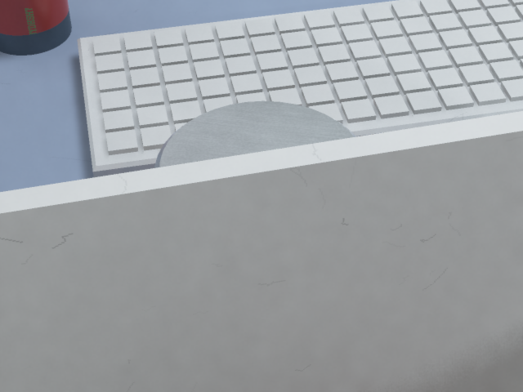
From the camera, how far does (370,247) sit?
27.6cm

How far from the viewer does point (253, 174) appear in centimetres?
25.0

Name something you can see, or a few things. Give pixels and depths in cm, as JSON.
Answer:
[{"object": "keyboard", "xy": [305, 66], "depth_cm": 63.8}]

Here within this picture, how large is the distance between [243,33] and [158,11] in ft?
0.267

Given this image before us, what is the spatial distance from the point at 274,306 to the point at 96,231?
0.056m

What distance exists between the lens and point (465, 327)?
0.306 metres

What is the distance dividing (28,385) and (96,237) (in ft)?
0.176

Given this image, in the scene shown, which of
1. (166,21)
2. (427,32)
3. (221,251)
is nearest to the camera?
(221,251)

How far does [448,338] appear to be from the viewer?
1.009 ft

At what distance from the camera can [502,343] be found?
1.032 feet

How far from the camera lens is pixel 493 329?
309 mm

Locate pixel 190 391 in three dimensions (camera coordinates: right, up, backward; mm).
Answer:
(-20, -54, -297)

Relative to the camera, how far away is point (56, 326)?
0.269m

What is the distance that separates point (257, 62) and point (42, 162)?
14.2 centimetres

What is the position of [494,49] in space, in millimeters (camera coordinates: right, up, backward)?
(140, 88, -645)

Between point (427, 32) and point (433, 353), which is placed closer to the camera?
point (433, 353)

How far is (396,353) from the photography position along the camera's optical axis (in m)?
0.307

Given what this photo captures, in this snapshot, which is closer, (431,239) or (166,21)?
(431,239)
